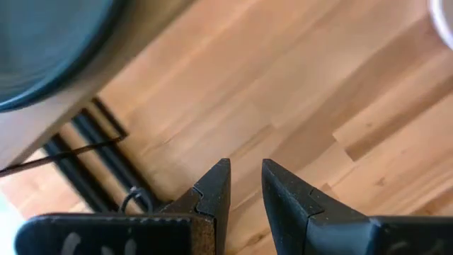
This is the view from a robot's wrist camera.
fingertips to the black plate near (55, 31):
5.8 inches.
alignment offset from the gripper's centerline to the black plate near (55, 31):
Left 4.7 inches, up 2.5 inches.
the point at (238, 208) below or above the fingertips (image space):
Below.
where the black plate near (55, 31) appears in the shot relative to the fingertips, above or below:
Above.
